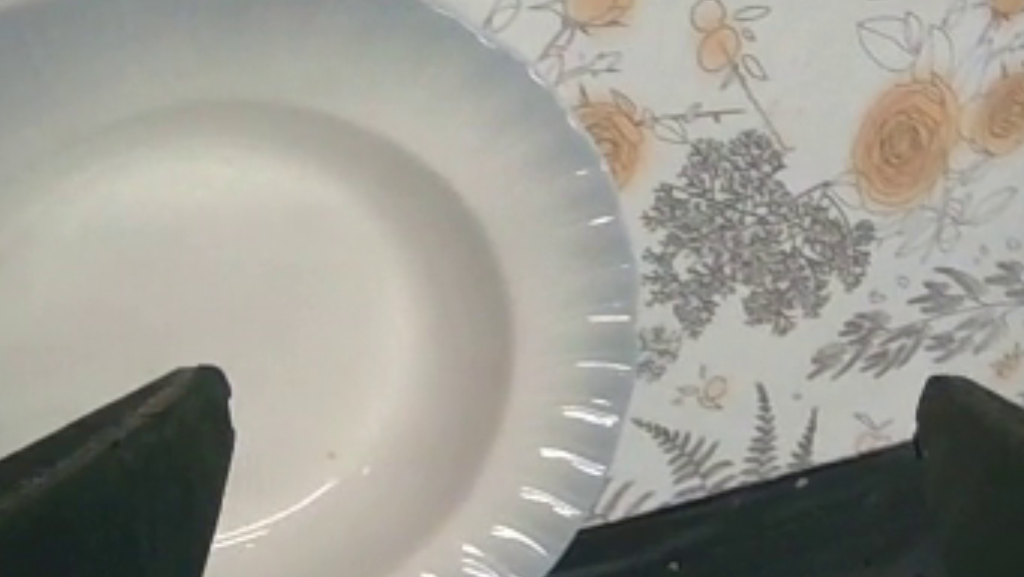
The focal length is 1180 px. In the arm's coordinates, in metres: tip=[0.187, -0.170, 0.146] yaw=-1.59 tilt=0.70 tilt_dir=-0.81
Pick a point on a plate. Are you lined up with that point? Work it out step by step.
Plate: at (277, 172)
Where the gripper would land if lowered straight down: (288, 155)
Offset right in the picture ≈ -0.001 m
Offset up in the picture ≈ -0.005 m
Picture right, in the arm's axes = (cos(yaw), sin(yaw)) = (cos(-1.59), sin(-1.59)) = (-0.019, -1.000)
Picture up, in the arm's axes = (-sin(yaw), cos(yaw)) = (1.000, -0.019)
Move = offset right * picture right + offset up * picture up = -0.001 * (-0.019, -1.000) + (-0.005) * (1.000, -0.019) = (-0.005, 0.001) m
Goal = tip + move = (0.187, -0.170) + (-0.005, 0.001) = (0.182, -0.169) m
Distance to move = sqrt((-0.005)^2 + 0.001^2) = 0.005 m
Lined up (within 0.02 m)? 0.005 < 0.02, so yes
